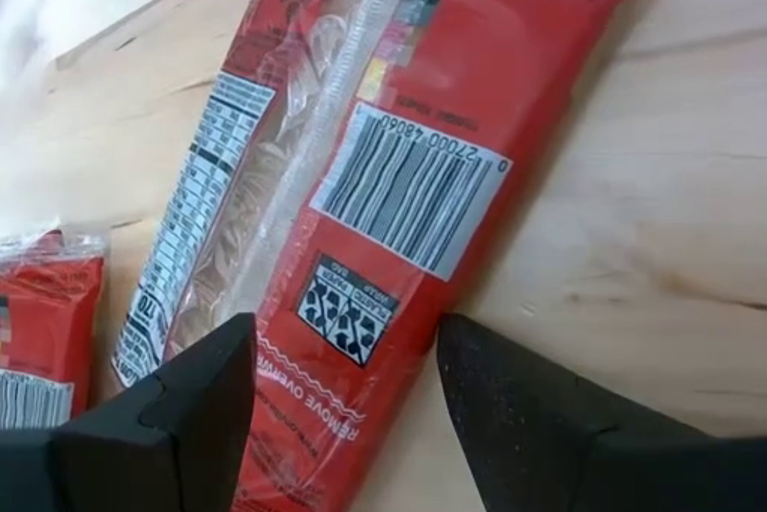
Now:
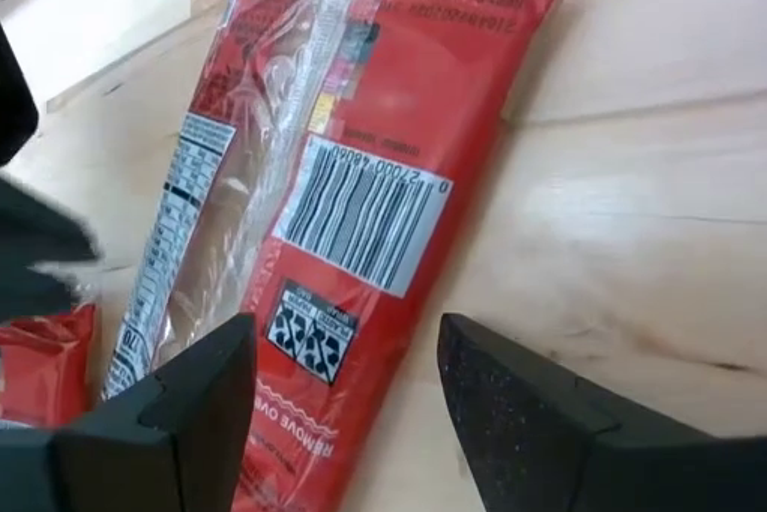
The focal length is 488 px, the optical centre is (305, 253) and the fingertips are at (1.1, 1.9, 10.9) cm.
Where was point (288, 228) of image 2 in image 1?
[327, 200]
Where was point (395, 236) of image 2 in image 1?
[445, 216]
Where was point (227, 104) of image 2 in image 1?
[266, 64]
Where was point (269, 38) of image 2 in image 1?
out of view
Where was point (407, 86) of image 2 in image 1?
[471, 54]
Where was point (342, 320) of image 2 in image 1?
[381, 301]
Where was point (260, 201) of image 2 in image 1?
[298, 170]
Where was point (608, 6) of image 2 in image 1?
out of view
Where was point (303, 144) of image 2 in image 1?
[350, 112]
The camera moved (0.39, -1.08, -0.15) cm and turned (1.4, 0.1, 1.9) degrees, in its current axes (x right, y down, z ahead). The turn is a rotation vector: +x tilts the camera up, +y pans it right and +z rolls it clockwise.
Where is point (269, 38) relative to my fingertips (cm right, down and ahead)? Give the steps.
In image 1: out of view, so can't triangulate
Depth ≈ 13.8 cm
Right of the camera = (x - centre x) × depth / focal length = (269 - 305) × 13.8 / 488 = -1.0 cm
Down from the camera = (y - centre y) × depth / focal length = (38 - 253) × 13.8 / 488 = -6.1 cm
Offset = (right, down, depth) - fingertips = (-1.0, -6.1, 13.8) - (1.1, 1.9, 10.9) = (-2.1, -8.0, 2.9) cm
Between the fingers? no
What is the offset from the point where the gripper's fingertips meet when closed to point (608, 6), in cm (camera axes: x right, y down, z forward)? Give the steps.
In image 1: out of view, so can't triangulate
Depth ≈ 9.4 cm
Right of the camera = (x - centre x) × depth / focal length = (608 - 305) × 9.4 / 488 = 5.8 cm
Down from the camera = (y - centre y) × depth / focal length = (6 - 253) × 9.4 / 488 = -4.8 cm
Offset = (right, down, depth) - fingertips = (5.8, -4.8, 9.4) - (1.1, 1.9, 10.9) = (4.7, -6.7, -1.5) cm
Between the fingers? no
